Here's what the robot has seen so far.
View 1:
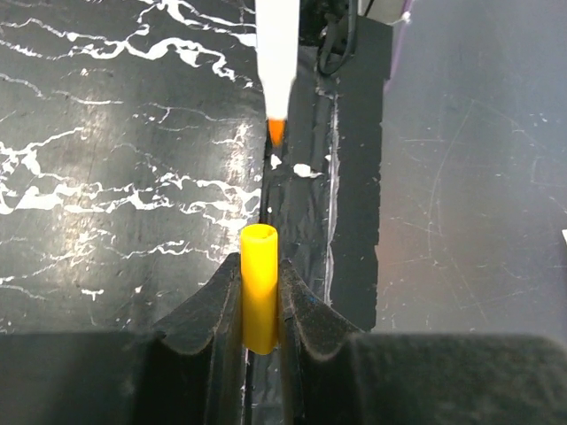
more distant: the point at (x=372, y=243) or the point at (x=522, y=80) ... the point at (x=522, y=80)
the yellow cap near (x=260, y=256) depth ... 11.2 centimetres
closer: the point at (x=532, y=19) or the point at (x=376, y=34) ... the point at (x=376, y=34)
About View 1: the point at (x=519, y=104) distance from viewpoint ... 48.4 centimetres
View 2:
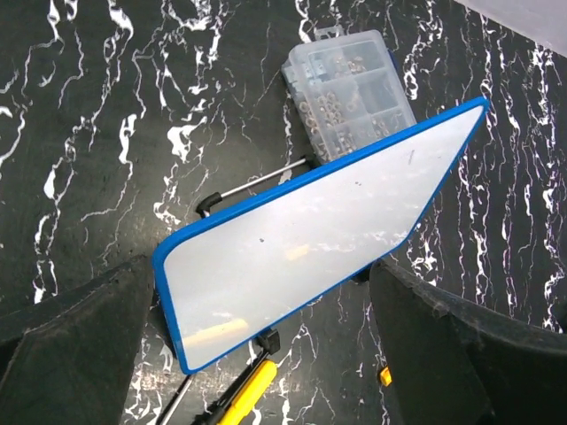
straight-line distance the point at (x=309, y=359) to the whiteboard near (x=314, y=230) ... 20.2 centimetres
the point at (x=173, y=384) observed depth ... 35.9 centimetres
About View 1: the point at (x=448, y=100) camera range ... 44.5 centimetres
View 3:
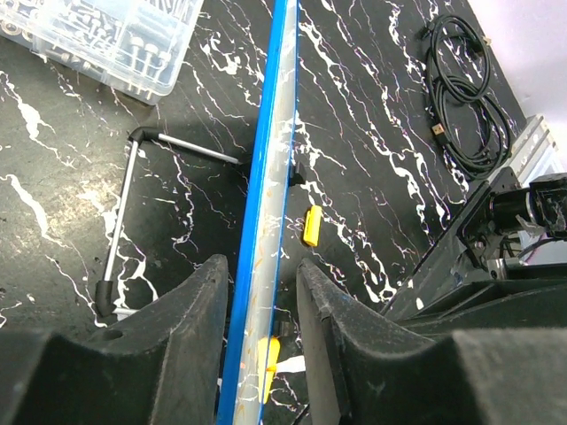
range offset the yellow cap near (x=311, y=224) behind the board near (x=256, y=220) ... 25.2 centimetres
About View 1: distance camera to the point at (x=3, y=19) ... 29.6 centimetres
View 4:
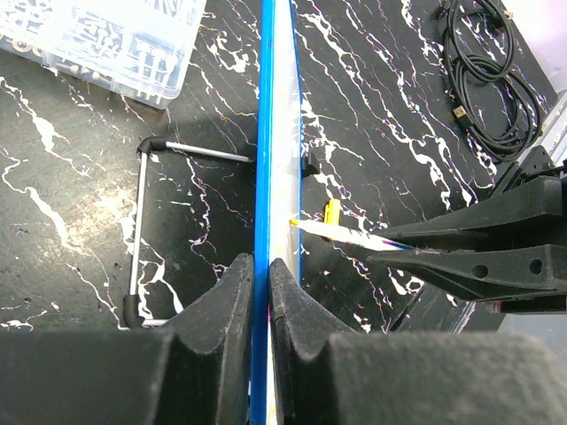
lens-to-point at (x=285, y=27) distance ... 20.8 centimetres
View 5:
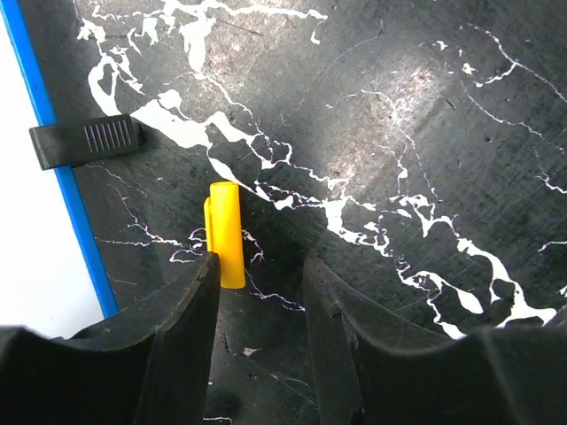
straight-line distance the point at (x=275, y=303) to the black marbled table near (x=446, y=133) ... 9.8 centimetres
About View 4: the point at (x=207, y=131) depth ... 35.4 centimetres
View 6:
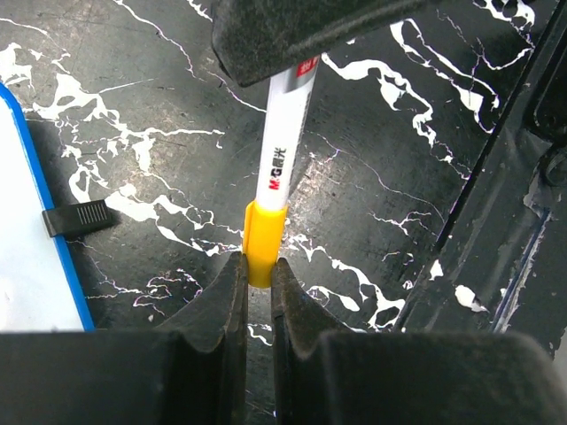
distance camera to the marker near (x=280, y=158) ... 10.5 centimetres
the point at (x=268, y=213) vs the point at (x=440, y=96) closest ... the point at (x=268, y=213)
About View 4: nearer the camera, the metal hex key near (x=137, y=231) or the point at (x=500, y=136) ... the metal hex key near (x=137, y=231)
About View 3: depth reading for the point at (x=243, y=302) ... 14.2 centimetres
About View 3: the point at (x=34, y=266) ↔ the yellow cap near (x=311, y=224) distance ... 24.9 centimetres
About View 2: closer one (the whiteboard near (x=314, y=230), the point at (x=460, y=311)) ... the point at (x=460, y=311)
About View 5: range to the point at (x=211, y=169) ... 15.1 centimetres
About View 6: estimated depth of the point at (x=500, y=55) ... 27.8 centimetres
